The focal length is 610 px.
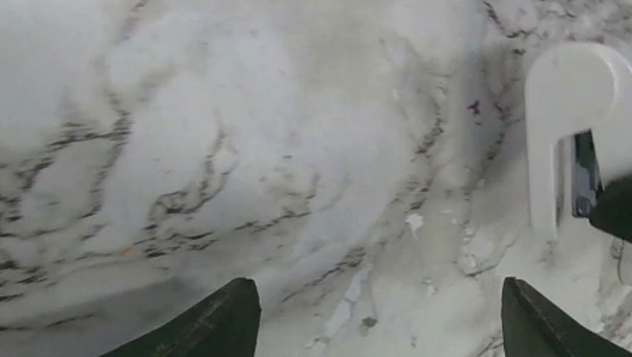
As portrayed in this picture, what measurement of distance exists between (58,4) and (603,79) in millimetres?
132

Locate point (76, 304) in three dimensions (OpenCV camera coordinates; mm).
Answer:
(-53, 29, 146)

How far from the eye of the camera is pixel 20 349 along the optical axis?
0.140 metres

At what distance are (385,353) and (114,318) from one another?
3.67 inches

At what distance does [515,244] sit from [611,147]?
3.29 inches

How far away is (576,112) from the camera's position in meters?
0.165

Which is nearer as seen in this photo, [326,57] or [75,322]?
[75,322]

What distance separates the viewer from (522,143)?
0.233m

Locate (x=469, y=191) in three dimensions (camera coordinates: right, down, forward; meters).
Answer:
(0.056, 0.005, 0.218)

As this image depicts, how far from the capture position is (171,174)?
154mm

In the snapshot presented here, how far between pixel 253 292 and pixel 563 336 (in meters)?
0.072

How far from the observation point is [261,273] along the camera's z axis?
173mm

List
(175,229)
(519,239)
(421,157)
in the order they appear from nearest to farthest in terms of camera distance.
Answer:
(175,229), (421,157), (519,239)

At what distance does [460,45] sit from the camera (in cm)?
20.5

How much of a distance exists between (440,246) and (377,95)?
62mm

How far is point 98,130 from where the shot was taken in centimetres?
14.3

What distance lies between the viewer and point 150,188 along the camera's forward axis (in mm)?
151

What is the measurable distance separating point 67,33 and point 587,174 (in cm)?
14.0

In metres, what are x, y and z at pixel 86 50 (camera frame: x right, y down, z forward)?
(-0.048, -0.027, 0.139)

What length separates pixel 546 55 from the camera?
16.5cm

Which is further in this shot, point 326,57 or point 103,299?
point 326,57

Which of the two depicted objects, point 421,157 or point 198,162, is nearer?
point 198,162

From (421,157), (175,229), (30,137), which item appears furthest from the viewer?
(421,157)
